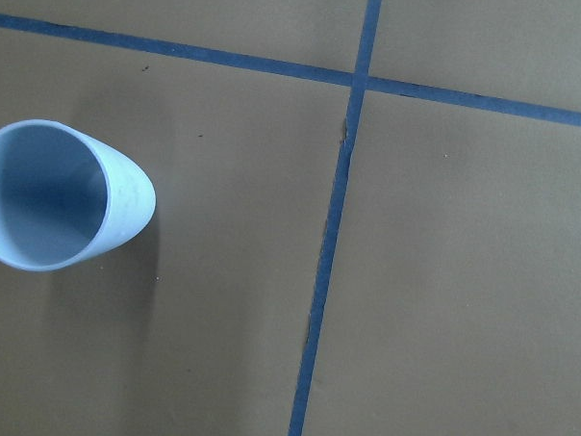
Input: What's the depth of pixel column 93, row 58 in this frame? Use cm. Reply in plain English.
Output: Close to 33.7 cm.
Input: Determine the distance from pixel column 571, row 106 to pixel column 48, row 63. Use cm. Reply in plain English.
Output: Around 39.2 cm, point to point.
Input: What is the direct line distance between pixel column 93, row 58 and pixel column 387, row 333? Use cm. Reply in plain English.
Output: My estimate is 30.2 cm.
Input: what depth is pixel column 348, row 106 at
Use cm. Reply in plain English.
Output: Depth: 33.0 cm.
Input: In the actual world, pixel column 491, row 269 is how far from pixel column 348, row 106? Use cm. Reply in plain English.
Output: Best guess: 16.1 cm.
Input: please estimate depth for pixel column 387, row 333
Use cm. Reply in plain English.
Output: Depth: 33.2 cm.
